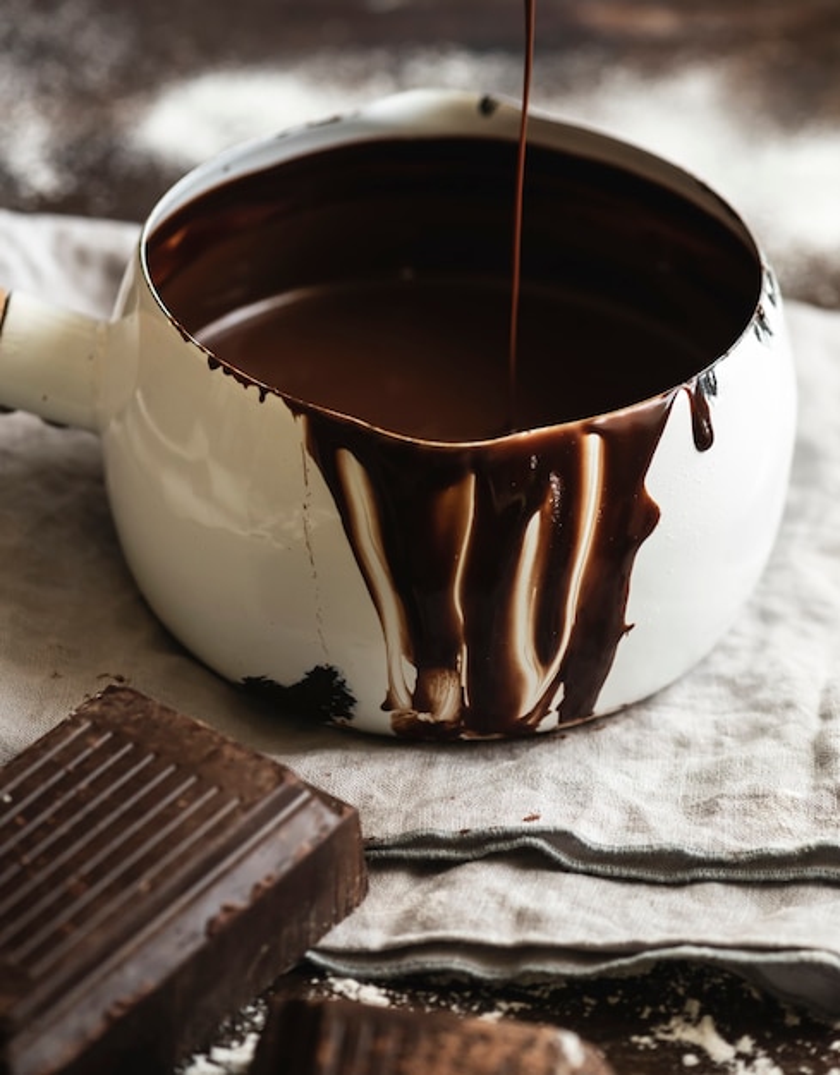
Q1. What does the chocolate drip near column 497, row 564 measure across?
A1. 65 millimetres

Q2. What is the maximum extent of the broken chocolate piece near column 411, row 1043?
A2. 67 millimetres

